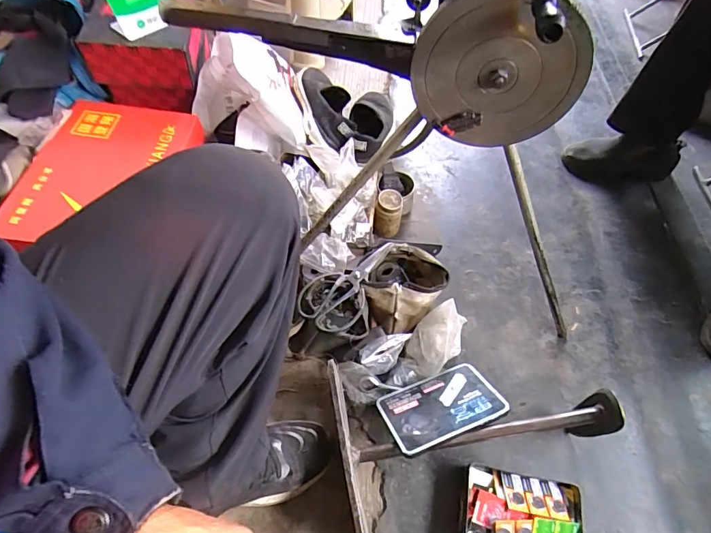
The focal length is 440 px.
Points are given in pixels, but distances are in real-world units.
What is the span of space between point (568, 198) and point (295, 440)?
28.06 inches

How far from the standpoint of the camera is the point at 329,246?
0.70 meters

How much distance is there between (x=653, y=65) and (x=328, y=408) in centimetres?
80.0

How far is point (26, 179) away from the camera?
69.7 centimetres

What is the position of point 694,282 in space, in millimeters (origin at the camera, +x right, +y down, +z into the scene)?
(648, 31, 813)

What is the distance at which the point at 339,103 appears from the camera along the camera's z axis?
38.15 inches

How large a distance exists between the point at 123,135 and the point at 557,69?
68.2 centimetres

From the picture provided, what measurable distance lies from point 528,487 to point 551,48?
1.788ft

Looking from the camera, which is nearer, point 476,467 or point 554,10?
point 554,10

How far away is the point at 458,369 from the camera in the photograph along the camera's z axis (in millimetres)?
678

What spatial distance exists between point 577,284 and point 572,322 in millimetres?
82

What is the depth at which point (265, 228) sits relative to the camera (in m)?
0.35

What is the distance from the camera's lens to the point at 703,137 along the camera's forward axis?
39.75 inches

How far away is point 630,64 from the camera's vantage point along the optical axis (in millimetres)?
1144

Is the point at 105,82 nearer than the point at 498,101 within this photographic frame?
No

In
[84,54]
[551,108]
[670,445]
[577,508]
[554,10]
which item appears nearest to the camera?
[554,10]

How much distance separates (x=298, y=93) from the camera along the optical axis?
0.94 meters

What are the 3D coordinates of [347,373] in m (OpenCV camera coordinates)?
(-0.011, 0.164, 0.682)

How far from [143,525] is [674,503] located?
70.3cm

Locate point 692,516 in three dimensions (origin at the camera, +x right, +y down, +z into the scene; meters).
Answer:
(0.480, 0.356, 0.610)

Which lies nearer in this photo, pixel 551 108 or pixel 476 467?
pixel 551 108

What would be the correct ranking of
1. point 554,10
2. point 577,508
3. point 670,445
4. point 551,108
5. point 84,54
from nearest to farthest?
point 554,10, point 551,108, point 577,508, point 670,445, point 84,54

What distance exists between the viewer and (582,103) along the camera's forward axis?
3.468ft
